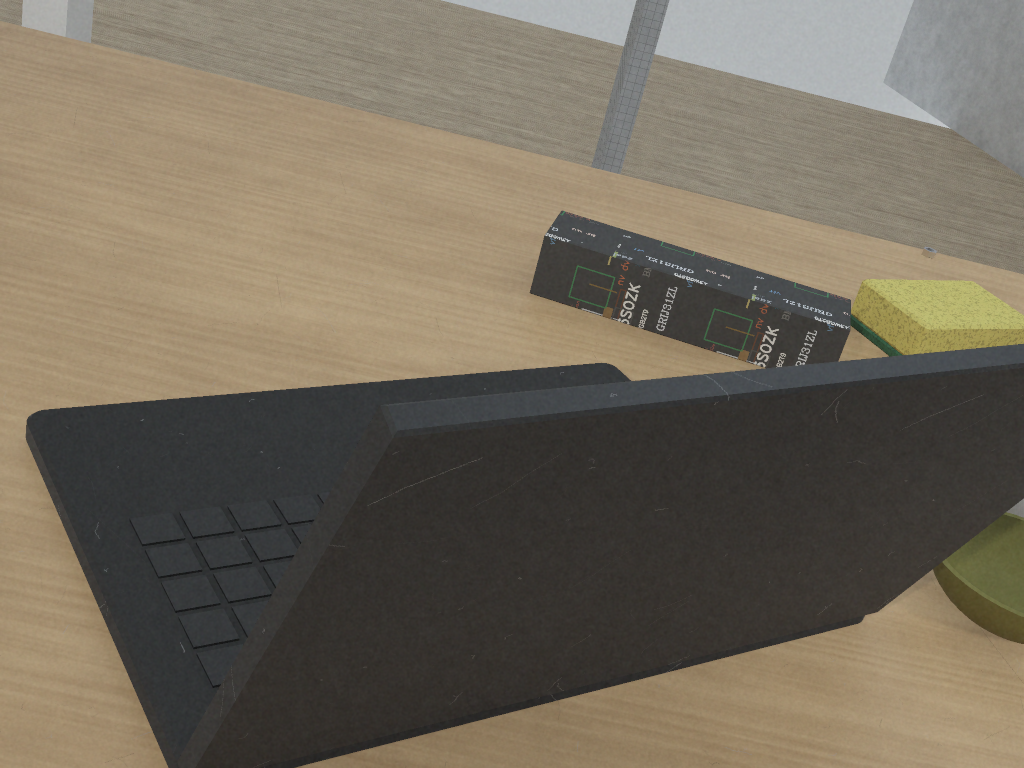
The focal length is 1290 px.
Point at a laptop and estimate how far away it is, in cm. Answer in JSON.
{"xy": [507, 533], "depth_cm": 31.8}
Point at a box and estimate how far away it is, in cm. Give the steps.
Location: (689, 295)
Endpoints: (540, 251), (844, 345)
Apparent size = √((844 − 540)² + (345 − 251)²) = 318 px
Physical size ≈ 18.3 cm
Distance = focal length × physical size ÷ apparent size = 1290 × 18.3 ÷ 318 = 74.2 cm
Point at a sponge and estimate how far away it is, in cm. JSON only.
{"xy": [933, 316], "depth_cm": 80.1}
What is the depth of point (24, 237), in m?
0.69
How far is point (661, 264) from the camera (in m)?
0.75
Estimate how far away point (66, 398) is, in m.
0.56
